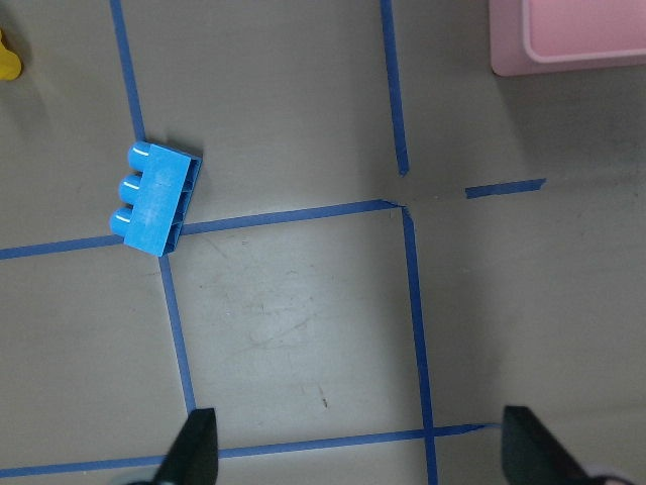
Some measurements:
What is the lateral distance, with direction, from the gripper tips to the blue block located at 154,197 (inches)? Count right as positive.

-6.5

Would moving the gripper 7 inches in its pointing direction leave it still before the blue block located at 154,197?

Yep.

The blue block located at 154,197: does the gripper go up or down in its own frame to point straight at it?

up

